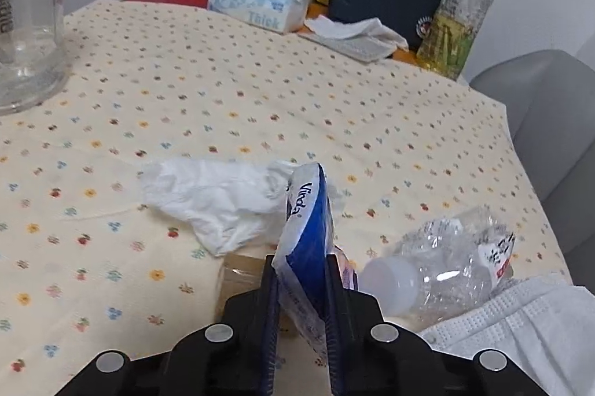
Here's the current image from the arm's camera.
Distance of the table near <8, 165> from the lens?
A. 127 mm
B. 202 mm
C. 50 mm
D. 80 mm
B

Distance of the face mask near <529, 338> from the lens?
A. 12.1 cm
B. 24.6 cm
A

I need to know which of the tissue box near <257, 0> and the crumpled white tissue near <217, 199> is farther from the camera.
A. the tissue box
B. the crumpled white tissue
A

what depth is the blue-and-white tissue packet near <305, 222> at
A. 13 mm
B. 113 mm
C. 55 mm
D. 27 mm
B

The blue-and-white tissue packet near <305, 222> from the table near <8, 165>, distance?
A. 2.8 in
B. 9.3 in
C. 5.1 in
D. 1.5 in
B

